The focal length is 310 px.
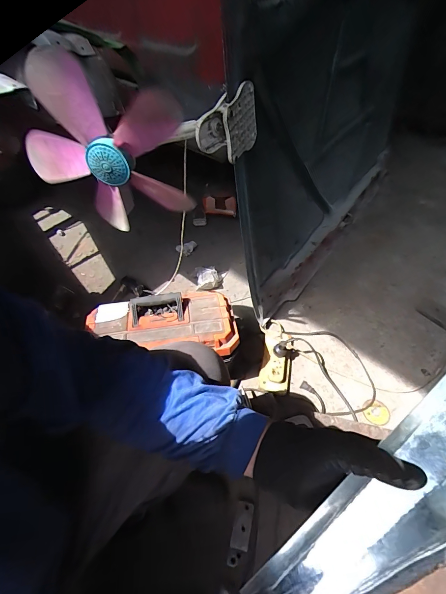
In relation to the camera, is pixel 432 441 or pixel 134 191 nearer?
pixel 432 441

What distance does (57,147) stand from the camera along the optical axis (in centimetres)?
50.2

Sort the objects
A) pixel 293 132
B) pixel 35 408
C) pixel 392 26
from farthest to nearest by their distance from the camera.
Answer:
pixel 392 26
pixel 293 132
pixel 35 408

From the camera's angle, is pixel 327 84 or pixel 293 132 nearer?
pixel 293 132

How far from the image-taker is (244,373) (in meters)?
0.913

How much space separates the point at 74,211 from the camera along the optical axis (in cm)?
139.5

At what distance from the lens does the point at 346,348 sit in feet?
3.187

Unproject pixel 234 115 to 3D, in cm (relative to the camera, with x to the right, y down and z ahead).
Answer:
(1.8, -29.7, 50.1)

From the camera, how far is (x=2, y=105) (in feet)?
2.070

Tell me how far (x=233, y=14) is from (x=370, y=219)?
1.088m

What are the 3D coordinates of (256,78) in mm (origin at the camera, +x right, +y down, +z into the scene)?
(63, -406, 569)

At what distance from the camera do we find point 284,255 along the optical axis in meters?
0.994

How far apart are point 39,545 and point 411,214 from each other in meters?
1.661

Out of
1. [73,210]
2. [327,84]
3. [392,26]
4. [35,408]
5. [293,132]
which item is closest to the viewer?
[35,408]

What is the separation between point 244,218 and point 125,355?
0.482 meters

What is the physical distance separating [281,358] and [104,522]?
60.5cm

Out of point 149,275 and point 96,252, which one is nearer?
point 96,252

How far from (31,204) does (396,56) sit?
1.617m

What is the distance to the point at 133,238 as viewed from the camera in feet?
4.090

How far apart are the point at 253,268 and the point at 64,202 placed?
0.989m

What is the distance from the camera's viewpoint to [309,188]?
3.077ft

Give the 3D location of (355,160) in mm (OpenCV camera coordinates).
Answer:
(548, -562, 1262)

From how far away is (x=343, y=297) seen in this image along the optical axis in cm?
111.4
